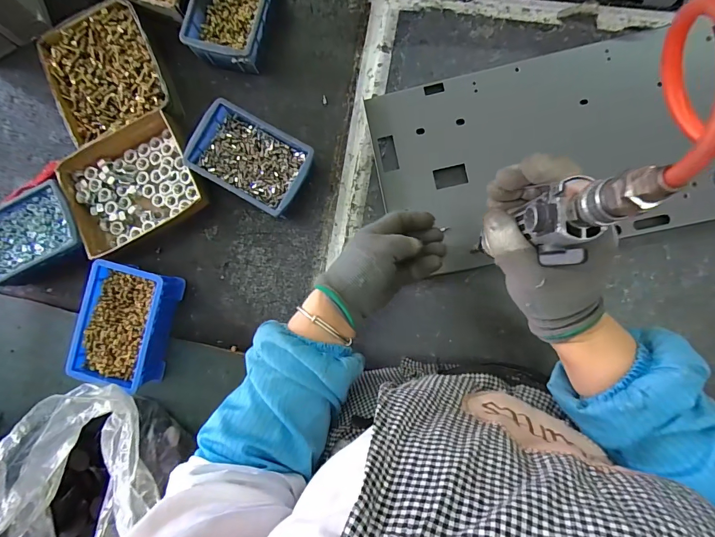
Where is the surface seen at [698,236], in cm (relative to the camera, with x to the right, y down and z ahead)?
(40.9, -3.9, 45.1)

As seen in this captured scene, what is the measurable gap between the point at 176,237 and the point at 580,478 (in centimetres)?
49.7

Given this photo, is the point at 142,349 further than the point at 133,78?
No

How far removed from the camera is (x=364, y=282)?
35.4 cm

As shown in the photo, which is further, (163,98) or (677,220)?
(163,98)

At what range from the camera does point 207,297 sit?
1.641 ft

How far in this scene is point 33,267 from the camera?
488mm

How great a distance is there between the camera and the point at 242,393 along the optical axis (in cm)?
33.6

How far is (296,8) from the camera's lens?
20.94 inches

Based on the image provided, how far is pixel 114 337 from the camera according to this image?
0.459 meters

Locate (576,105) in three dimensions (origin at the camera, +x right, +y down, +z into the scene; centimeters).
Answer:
(26.6, -19.8, 45.6)

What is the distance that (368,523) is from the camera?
168 mm

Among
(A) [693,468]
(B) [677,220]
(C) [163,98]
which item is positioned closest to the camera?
(A) [693,468]

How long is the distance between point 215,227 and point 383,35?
0.347 m

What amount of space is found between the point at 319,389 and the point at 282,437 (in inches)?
1.96

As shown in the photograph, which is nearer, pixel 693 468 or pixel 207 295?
pixel 693 468

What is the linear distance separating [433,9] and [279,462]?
57.1cm

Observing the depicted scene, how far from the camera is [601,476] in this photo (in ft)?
0.672

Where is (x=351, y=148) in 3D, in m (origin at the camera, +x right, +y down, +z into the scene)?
(-0.009, -0.160, 0.501)

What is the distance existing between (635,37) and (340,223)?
439mm

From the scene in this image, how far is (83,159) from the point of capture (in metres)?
0.503

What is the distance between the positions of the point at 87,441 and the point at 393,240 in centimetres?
40.8

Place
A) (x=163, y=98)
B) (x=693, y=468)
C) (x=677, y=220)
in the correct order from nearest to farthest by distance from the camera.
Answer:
(x=693, y=468) < (x=677, y=220) < (x=163, y=98)
